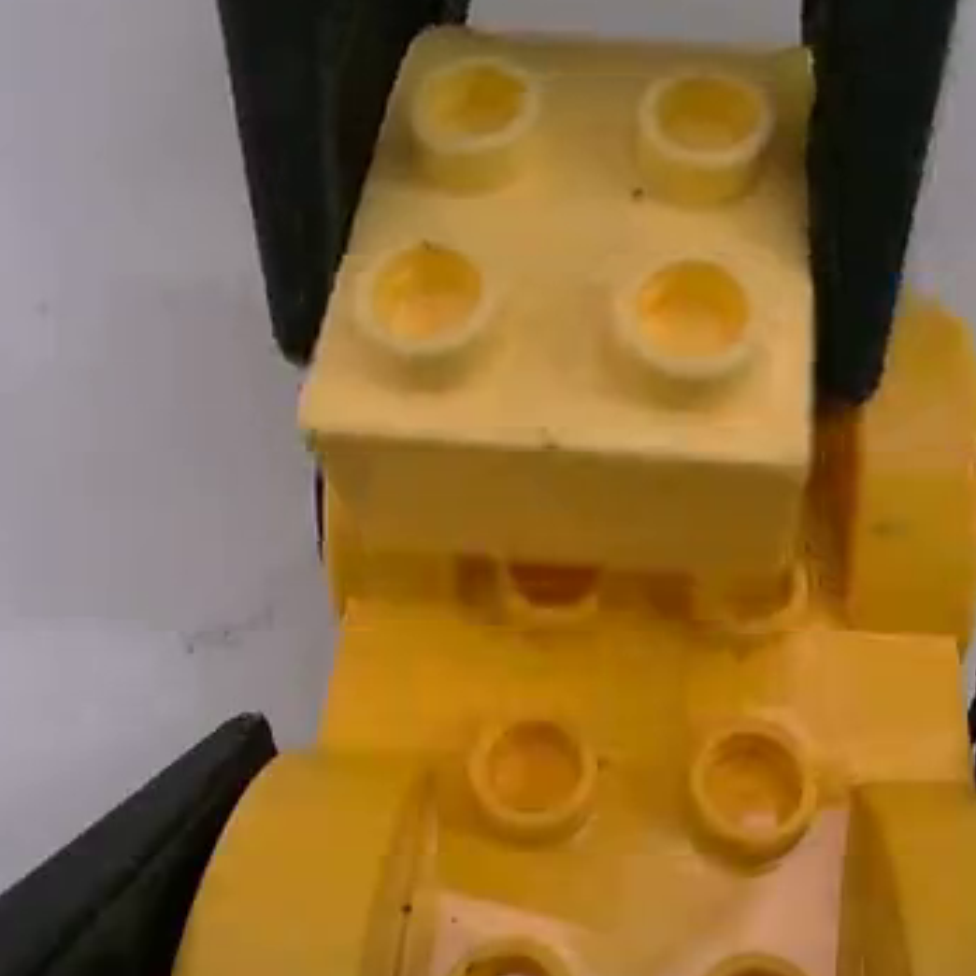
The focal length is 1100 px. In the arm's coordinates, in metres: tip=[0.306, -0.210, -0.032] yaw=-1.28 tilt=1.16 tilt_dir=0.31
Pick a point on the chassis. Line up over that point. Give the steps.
Chassis: pixel (643, 696)
Spot straight below the gripper: (627, 769)
Offset right in the picture ≈ 0.002 m
Offset up in the picture ≈ 0.001 m
Picture right, in the arm's axes = (cos(yaw), sin(yaw)) = (cos(-1.28), sin(-1.28)) = (0.287, -0.958)
Picture up, in the arm's axes = (-sin(yaw), cos(yaw)) = (0.958, 0.287)
Move = offset right × picture right + offset up × picture up = 0.002 × (0.287, -0.958) + 0.001 × (0.958, 0.287) = (0.002, -0.002) m
Goal = tip + move = (0.306, -0.210) + (0.002, -0.002) = (0.308, -0.212) m
Distance to move = √(0.002² + (-0.002)²) = 0.003 m
Already lined up (within 0.02 m)? 0.003 < 0.02, so yes
